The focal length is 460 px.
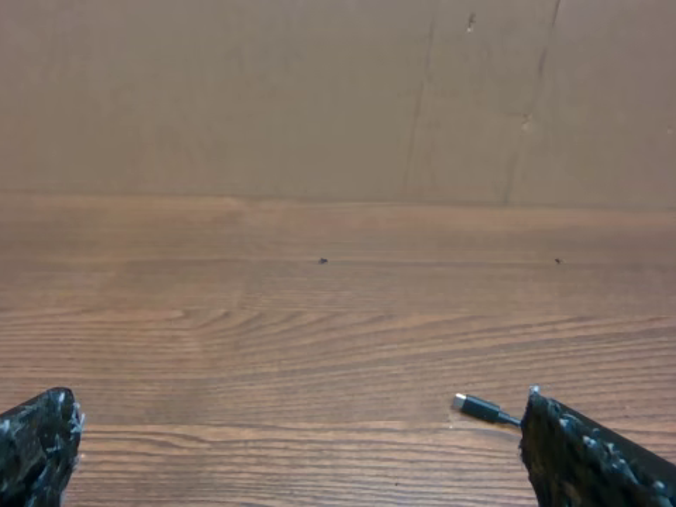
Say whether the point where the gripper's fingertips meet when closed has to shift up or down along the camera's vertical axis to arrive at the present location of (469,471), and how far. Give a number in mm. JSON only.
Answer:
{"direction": "down", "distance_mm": 98}

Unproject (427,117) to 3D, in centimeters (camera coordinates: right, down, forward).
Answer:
(11.3, -17.3, 59.1)

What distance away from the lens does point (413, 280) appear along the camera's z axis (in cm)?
46.2

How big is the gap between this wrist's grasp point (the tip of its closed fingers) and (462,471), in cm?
22.4

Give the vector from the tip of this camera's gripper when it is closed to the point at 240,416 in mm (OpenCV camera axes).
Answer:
(-58, 74, 204)

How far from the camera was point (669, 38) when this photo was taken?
1.887 ft

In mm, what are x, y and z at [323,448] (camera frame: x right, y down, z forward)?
(-9, 121, 284)

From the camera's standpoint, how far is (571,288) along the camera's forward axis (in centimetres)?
47.6

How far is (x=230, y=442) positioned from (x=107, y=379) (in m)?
0.11

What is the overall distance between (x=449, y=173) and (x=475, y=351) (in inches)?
12.43

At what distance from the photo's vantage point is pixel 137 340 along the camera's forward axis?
0.35m

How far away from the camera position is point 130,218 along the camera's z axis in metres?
0.53

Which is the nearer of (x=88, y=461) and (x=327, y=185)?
(x=88, y=461)

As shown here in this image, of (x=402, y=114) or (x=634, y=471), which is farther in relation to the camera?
(x=402, y=114)

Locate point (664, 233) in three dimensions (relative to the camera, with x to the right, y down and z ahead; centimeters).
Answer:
(42.0, -2.6, 61.4)

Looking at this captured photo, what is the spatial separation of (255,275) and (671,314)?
39.6 centimetres

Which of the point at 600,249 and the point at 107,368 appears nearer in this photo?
the point at 107,368

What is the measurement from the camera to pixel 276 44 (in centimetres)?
53.2

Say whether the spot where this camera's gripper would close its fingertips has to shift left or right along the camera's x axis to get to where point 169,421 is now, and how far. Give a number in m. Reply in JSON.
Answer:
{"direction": "left", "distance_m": 0.102}

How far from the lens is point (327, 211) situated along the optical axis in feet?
1.94

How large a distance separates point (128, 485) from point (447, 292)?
314 mm

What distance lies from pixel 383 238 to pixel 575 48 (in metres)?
0.33

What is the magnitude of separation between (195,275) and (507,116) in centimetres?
43.8

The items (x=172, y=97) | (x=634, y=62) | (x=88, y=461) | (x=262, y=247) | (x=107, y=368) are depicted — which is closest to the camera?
(x=88, y=461)

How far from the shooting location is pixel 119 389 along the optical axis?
0.31 metres

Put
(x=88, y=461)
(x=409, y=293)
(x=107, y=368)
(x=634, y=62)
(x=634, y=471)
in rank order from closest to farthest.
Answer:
1. (x=634, y=471)
2. (x=88, y=461)
3. (x=107, y=368)
4. (x=409, y=293)
5. (x=634, y=62)

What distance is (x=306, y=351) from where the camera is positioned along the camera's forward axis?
0.36 m
